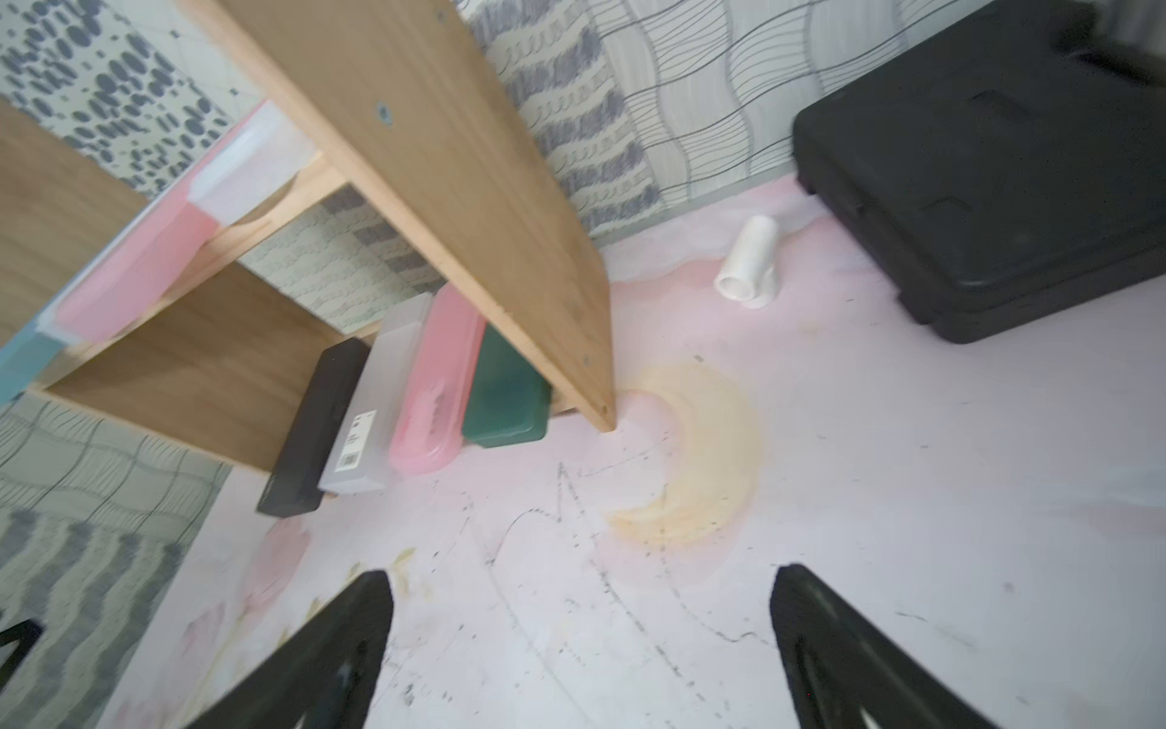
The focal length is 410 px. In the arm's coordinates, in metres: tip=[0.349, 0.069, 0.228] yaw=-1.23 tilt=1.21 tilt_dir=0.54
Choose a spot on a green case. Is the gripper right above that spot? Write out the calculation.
Green case: at (507, 408)
Where the gripper would land: (745, 673)
Gap right in the image ≈ -0.126 m
Gap up in the image ≈ 0.156 m
Image right, in the arm's axes = (cos(yaw), sin(yaw)) = (cos(-1.23), sin(-1.23)) = (0.334, -0.942)
Image up, in the arm's axes = (-sin(yaw), cos(yaw)) = (0.942, 0.334)
Move = gap right × image right + gap up × image up = -0.126 × (0.334, -0.942) + 0.156 × (0.942, 0.334) = (0.105, 0.171) m
Goal = tip + move = (0.349, 0.069) + (0.105, 0.171) = (0.454, 0.240) m
Length of the move = √(0.105² + 0.171²) = 0.201 m
Lined up (within 0.02 m)? 0.201 ≥ 0.02, so no
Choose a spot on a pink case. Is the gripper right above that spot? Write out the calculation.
Pink case: at (427, 436)
Where the gripper would land: (745, 673)
Gap right in the image ≈ -0.218 m
Gap up in the image ≈ 0.160 m
Image right, in the arm's axes = (cos(yaw), sin(yaw)) = (cos(-1.23), sin(-1.23)) = (0.334, -0.942)
Image up, in the arm's axes = (-sin(yaw), cos(yaw)) = (0.942, 0.334)
Move = gap right × image right + gap up × image up = -0.218 × (0.334, -0.942) + 0.160 × (0.942, 0.334) = (0.078, 0.259) m
Goal = tip + move = (0.349, 0.069) + (0.078, 0.259) = (0.427, 0.328) m
Length of the move = √(0.078² + 0.259²) = 0.270 m
Lined up (within 0.02 m)? 0.270 ≥ 0.02, so no
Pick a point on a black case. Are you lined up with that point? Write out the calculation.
Black case: at (293, 494)
Where the gripper would land: (745, 673)
Gap right in the image ≈ -0.386 m
Gap up in the image ≈ 0.139 m
Image right, in the arm's axes = (cos(yaw), sin(yaw)) = (cos(-1.23), sin(-1.23)) = (0.334, -0.942)
Image up, in the arm's axes = (-sin(yaw), cos(yaw)) = (0.942, 0.334)
Move = gap right × image right + gap up × image up = -0.386 × (0.334, -0.942) + 0.139 × (0.942, 0.334) = (0.002, 0.410) m
Goal = tip + move = (0.349, 0.069) + (0.002, 0.410) = (0.351, 0.479) m
Length of the move = √(0.002² + 0.410²) = 0.410 m
Lined up (within 0.02 m)? 0.410 ≥ 0.02, so no
